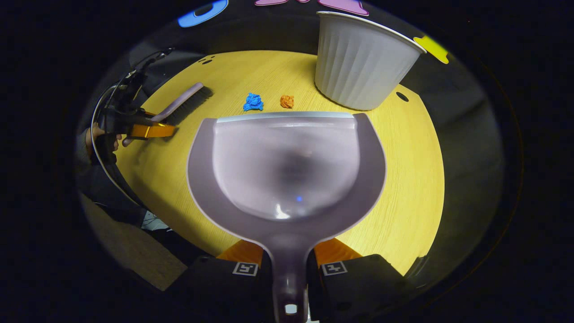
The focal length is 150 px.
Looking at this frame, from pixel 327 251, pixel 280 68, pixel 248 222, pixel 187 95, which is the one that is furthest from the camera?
pixel 280 68

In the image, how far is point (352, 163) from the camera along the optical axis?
0.537 ft

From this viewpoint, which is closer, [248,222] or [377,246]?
[248,222]

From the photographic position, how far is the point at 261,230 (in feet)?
0.40

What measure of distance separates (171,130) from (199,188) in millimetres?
239

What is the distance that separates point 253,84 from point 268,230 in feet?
1.24

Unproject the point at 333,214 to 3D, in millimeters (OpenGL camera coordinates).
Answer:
(48, -58, -137)

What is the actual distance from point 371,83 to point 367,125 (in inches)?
5.16

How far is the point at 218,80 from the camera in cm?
33.6

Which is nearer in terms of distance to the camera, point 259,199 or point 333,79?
point 259,199

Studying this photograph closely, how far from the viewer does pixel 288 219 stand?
0.15 m

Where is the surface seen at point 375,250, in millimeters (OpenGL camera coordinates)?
(151, -166, -171)

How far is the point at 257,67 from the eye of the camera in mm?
355

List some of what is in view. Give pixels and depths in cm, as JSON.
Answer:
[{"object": "dustpan", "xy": [287, 170], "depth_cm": 16.8}, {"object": "blue scrap", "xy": [253, 102], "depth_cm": 26.5}]

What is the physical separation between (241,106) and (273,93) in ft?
0.28

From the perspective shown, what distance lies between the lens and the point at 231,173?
0.17 meters

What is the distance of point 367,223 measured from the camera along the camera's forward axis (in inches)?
7.71

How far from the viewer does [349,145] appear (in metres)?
0.17
